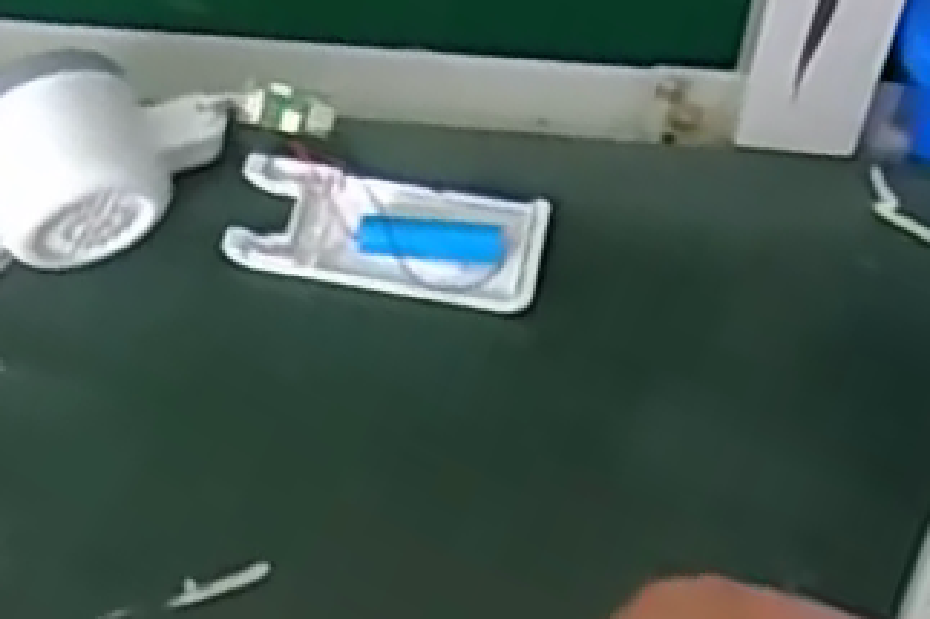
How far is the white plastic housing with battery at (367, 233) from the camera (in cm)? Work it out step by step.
Opposite edges: (229, 227), (539, 277)
Physical size ≈ 10.6 cm
Size in the image = √((539 - 229)² + (277 - 227)²) = 314 px
Focal length ≈ 1600 px
Depth = focal length × physical size / size in the image = 1600 × 10.6 / 314 = 54.0 cm
